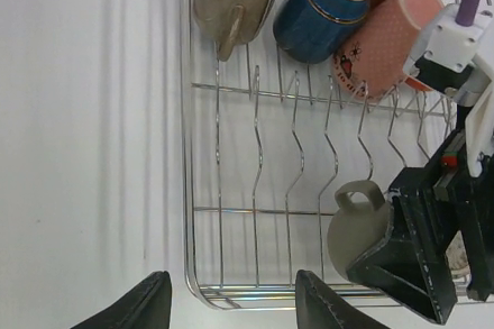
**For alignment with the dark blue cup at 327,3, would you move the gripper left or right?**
Right

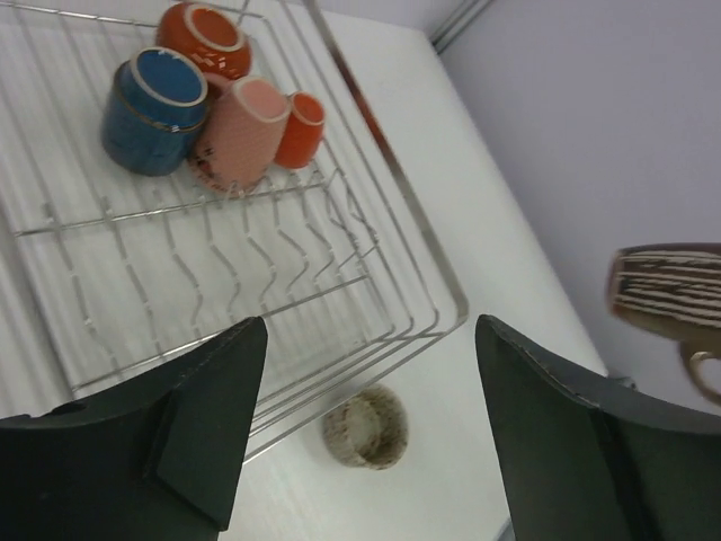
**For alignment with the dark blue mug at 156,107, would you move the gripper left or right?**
Left

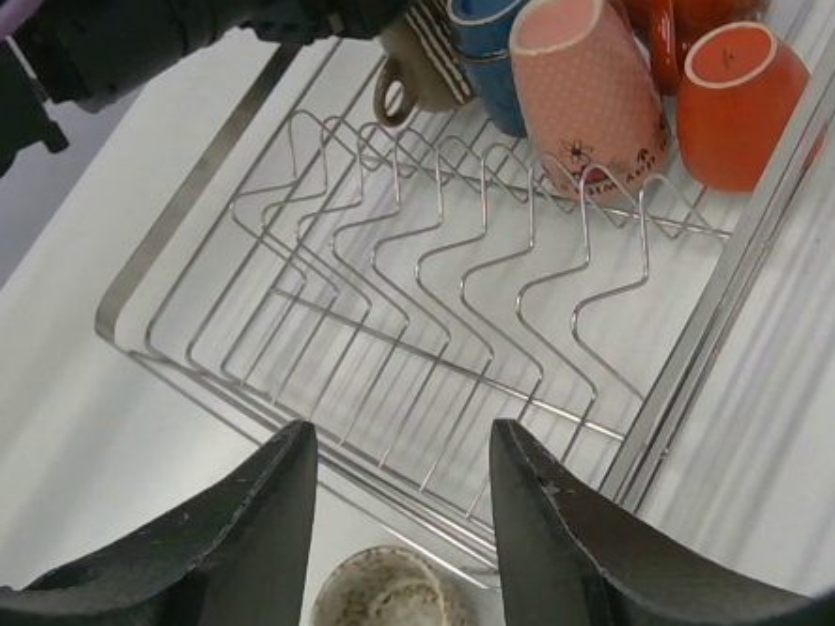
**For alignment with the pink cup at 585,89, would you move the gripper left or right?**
Right

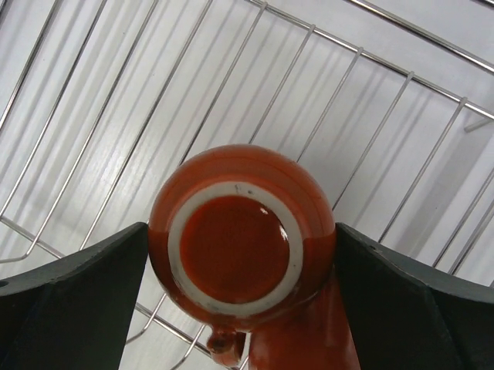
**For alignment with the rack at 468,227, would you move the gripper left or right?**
Right

